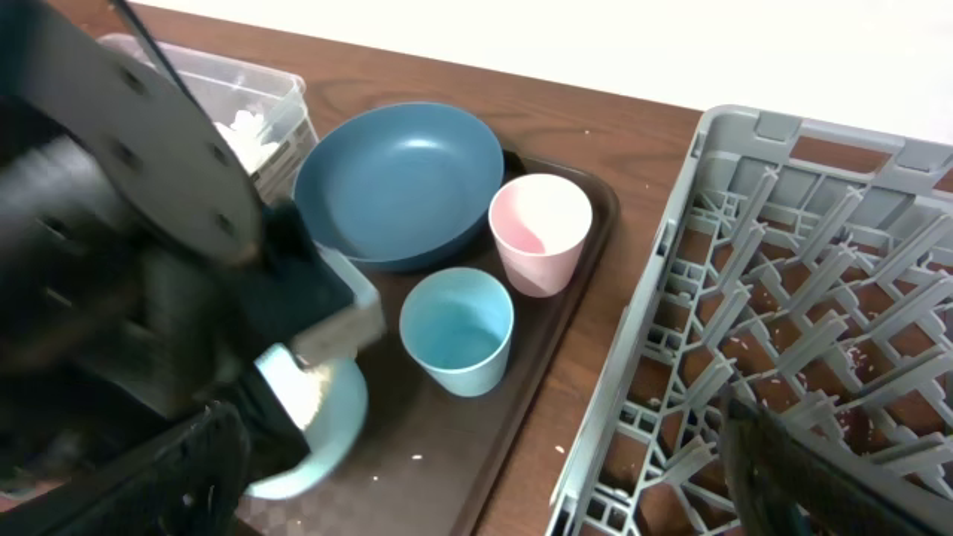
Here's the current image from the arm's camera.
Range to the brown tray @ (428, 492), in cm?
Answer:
33.9 centimeters or so.
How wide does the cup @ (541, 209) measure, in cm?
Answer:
Just about 7.3 centimeters.
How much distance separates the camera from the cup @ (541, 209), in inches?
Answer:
Its depth is about 15.2 inches.
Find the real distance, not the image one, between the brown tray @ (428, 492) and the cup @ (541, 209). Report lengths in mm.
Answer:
Roughly 227 millimeters in a straight line.
